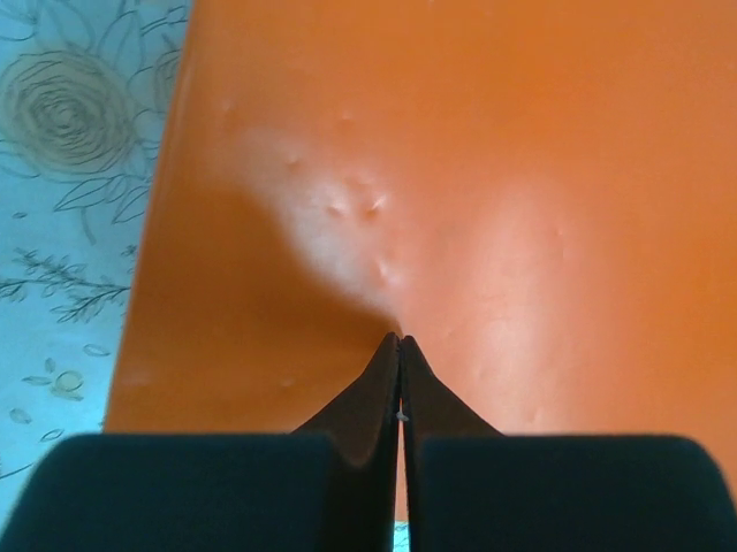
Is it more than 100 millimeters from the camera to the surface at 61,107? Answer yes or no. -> yes
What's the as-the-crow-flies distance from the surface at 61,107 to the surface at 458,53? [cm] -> It comes to 12.8 centimeters.
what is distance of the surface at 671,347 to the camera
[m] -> Maybe 0.179 meters.
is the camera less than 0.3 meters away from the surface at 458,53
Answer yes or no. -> yes
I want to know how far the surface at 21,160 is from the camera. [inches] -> 6.6 inches, roughly.
